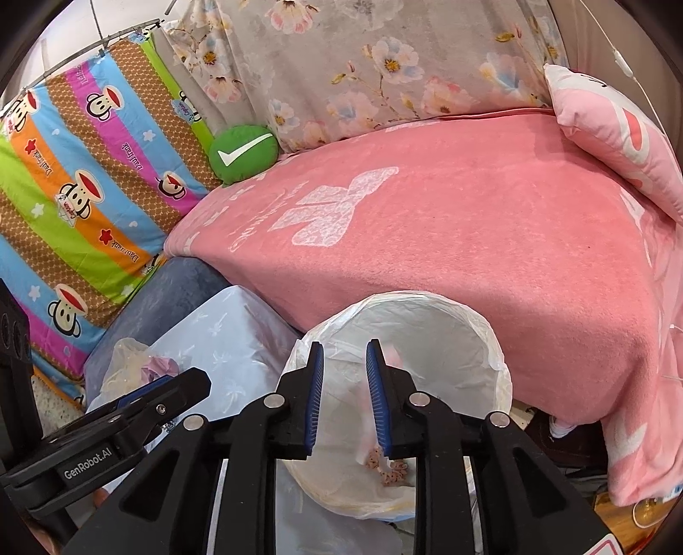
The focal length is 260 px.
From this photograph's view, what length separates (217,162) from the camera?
3.546ft

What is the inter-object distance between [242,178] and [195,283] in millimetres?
613

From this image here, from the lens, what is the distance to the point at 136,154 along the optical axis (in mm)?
761

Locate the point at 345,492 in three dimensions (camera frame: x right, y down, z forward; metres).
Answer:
(0.001, 0.184, 0.185)

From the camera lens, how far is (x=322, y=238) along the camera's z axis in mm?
425

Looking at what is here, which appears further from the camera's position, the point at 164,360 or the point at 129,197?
the point at 129,197

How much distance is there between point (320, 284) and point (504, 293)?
0.266 metres

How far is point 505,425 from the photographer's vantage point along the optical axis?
0.063 m

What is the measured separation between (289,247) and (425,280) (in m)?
0.249

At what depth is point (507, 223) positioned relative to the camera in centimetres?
28.3

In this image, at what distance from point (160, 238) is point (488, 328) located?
1251mm

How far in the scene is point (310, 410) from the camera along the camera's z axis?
0.081 meters

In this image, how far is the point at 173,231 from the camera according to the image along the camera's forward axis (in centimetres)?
100.2

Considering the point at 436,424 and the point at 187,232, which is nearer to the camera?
the point at 436,424

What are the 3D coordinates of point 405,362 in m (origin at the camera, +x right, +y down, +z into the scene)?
(0.096, 0.117, 0.392)

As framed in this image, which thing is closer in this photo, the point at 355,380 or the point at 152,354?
the point at 355,380

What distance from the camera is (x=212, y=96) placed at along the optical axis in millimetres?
901

